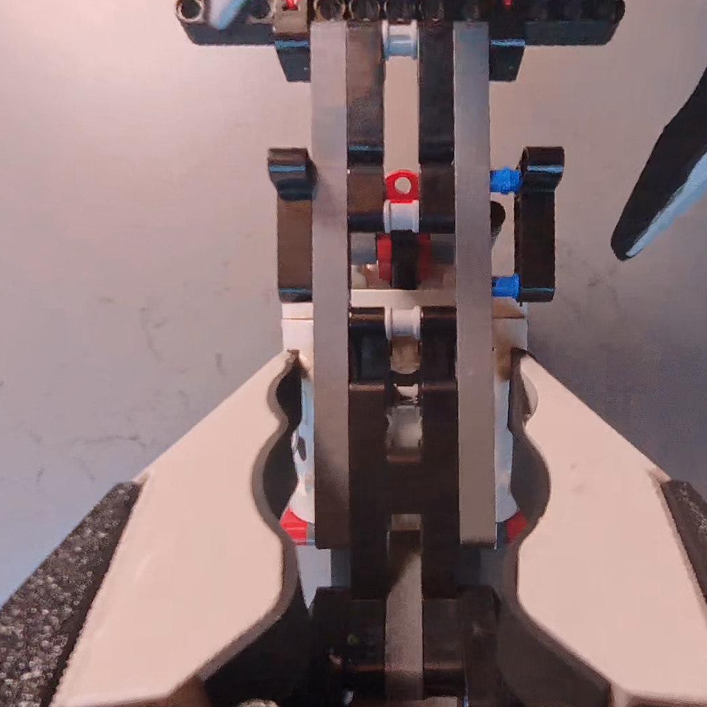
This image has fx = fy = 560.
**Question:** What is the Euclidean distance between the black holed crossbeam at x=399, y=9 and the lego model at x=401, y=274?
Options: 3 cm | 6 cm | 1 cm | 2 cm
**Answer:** 6 cm

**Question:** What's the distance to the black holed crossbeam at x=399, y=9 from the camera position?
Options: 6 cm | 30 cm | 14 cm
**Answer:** 14 cm

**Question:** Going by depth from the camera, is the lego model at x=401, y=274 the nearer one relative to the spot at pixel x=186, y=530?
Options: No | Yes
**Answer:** No

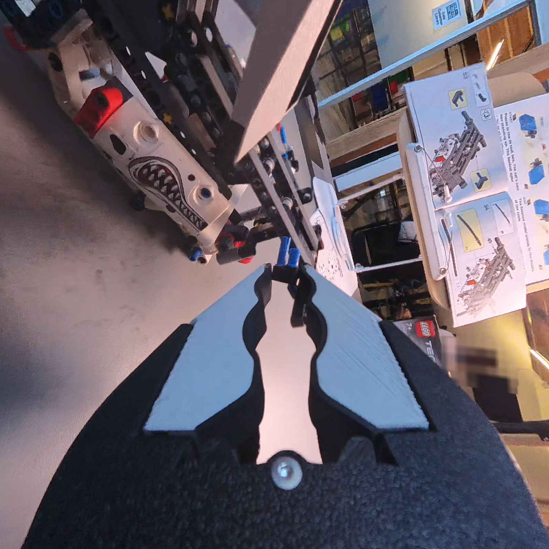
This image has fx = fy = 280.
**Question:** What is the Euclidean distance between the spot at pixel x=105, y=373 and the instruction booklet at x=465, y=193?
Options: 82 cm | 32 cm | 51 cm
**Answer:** 51 cm

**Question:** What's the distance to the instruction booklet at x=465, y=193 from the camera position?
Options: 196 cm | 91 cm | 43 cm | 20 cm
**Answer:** 43 cm

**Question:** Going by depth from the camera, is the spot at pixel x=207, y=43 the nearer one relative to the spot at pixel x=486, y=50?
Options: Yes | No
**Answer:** Yes

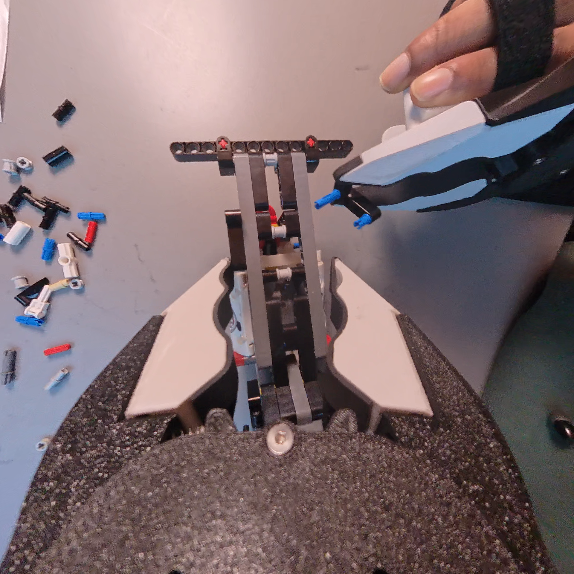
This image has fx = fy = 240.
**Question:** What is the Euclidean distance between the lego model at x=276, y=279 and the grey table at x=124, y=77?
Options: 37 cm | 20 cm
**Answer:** 20 cm

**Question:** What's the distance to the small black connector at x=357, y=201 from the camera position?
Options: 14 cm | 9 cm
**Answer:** 14 cm

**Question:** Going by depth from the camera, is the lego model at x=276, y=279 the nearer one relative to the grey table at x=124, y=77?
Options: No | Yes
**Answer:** Yes

